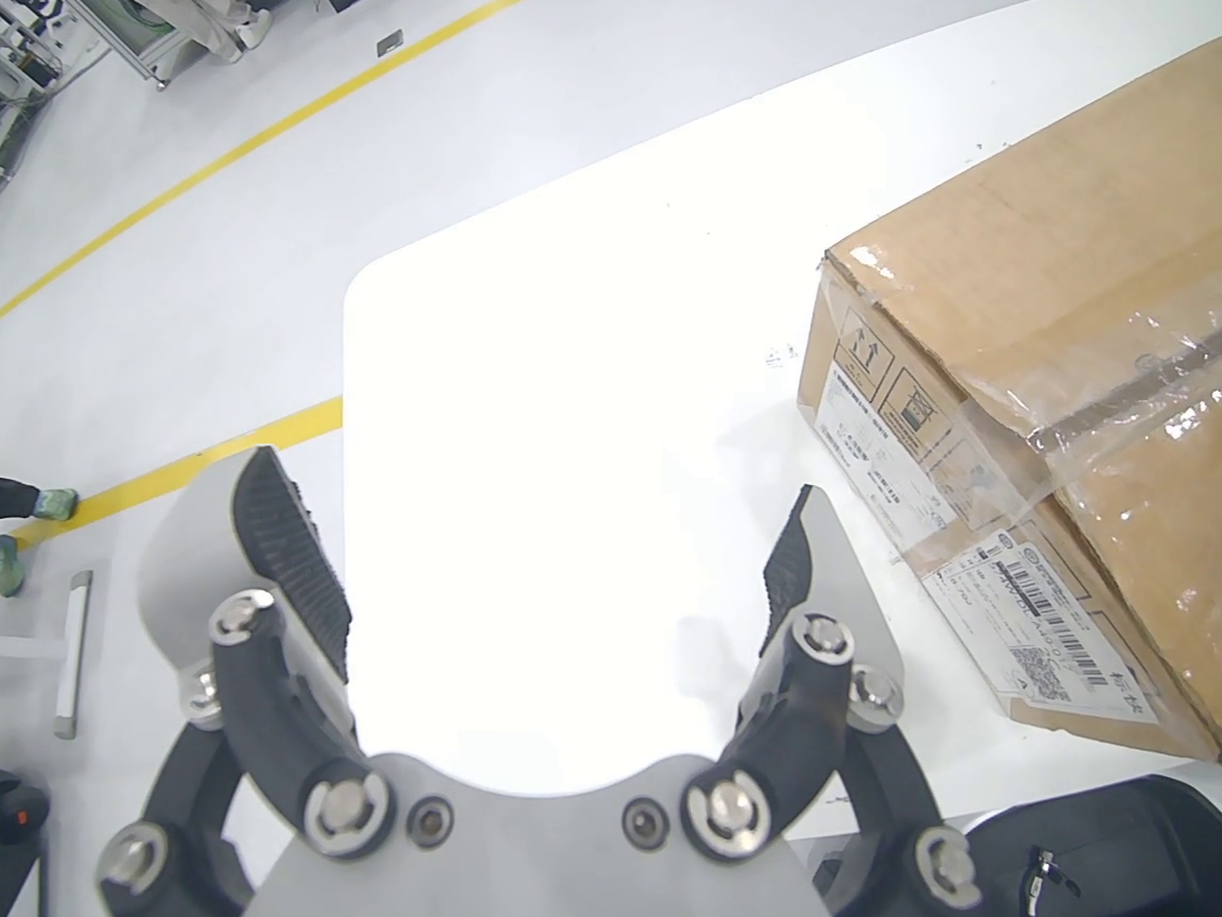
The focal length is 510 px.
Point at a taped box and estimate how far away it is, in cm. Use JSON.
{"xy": [1020, 373], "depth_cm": 18.7}
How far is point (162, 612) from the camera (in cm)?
8.1
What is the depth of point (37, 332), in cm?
214.3
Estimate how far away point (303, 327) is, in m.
1.54
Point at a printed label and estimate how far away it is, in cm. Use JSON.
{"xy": [879, 466], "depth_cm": 29.1}
